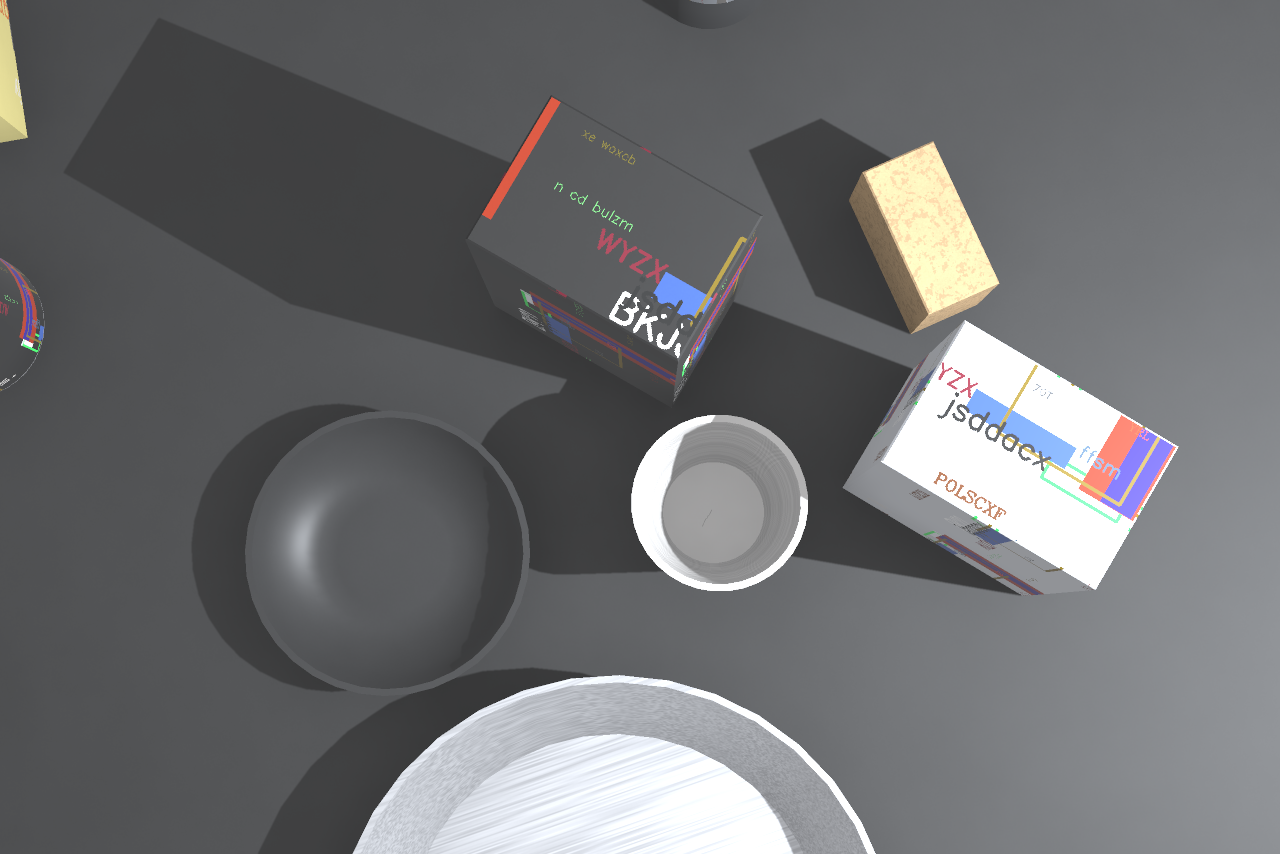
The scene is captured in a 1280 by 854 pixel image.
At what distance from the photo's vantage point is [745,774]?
946 millimetres

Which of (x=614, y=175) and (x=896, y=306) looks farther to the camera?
(x=896, y=306)

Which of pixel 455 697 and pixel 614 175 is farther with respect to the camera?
pixel 455 697

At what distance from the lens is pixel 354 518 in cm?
96.1

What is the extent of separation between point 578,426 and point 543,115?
0.648 ft

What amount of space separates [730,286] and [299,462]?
0.216m

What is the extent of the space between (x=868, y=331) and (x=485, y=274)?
194 mm

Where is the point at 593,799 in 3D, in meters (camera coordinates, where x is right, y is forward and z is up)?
(-0.021, 0.949, -0.166)

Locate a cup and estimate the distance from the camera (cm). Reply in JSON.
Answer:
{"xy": [719, 503], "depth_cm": 96.1}

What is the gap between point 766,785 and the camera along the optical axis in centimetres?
94.1

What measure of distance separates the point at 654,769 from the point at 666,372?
7.86 inches

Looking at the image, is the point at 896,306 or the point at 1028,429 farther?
the point at 896,306

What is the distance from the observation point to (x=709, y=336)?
0.936 metres

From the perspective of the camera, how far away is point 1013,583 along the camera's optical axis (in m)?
0.936

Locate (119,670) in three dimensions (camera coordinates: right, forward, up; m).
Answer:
(-0.234, 0.958, -0.109)

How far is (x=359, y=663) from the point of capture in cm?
94.4

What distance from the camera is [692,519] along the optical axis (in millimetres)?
960

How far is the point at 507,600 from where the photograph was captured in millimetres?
940
